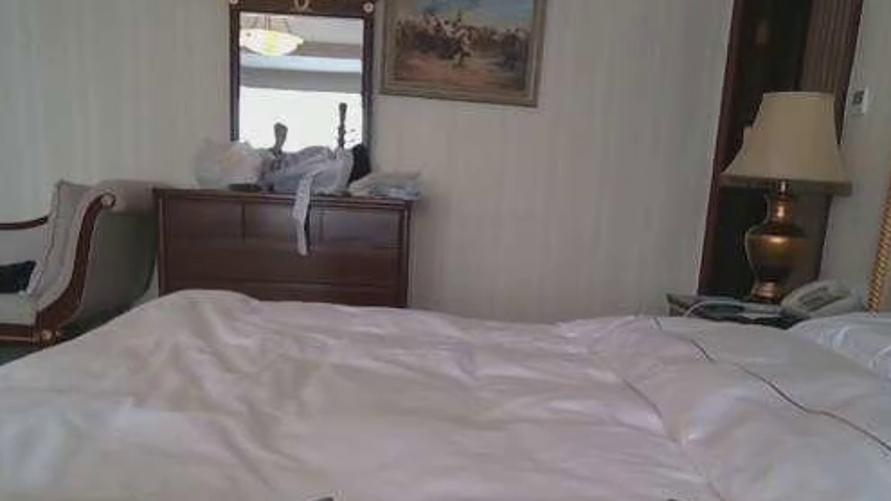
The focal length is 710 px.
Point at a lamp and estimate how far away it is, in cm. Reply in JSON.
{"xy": [789, 148], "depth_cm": 233.3}
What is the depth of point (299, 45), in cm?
350.2
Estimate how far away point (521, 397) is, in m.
1.11
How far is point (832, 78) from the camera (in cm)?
260.0
